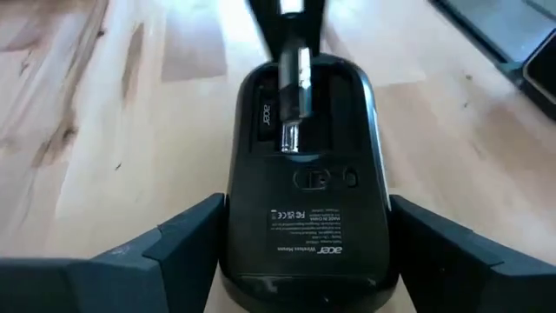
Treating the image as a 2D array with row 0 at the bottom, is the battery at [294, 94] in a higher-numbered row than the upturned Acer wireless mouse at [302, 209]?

yes

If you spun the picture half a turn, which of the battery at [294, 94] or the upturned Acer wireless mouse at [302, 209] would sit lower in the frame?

the battery

